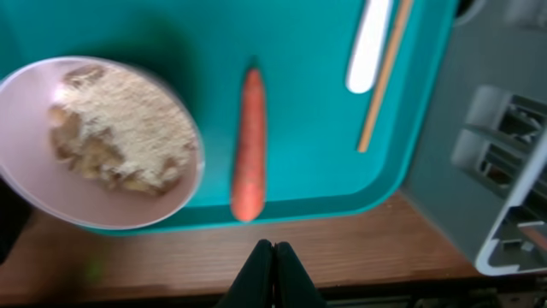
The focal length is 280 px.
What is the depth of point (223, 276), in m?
0.32
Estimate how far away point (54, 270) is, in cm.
27.6
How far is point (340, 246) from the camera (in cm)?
31.6
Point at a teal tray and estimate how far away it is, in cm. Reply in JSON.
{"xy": [192, 39], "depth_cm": 18.7}
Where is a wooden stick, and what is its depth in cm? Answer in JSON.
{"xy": [396, 39], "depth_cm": 20.2}
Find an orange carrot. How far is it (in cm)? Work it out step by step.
Position in the image: (249, 174)
Edge pixels: (247, 221), (250, 69)
Size in the image = sqrt((250 - 247)**2 + (221 - 69)**2) = 152 px
Actual size ~ 12.5 cm
Distance from the camera = focal length * actual size / size in the image = 280 * 12.5 / 152 = 23.0 cm
